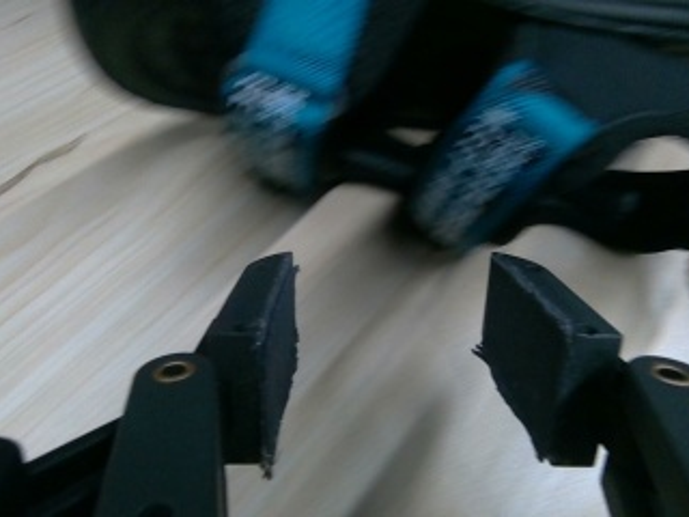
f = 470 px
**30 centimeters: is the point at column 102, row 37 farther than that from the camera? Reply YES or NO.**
NO

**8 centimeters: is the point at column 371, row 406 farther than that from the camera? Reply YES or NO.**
YES

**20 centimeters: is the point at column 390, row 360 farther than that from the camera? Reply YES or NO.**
NO

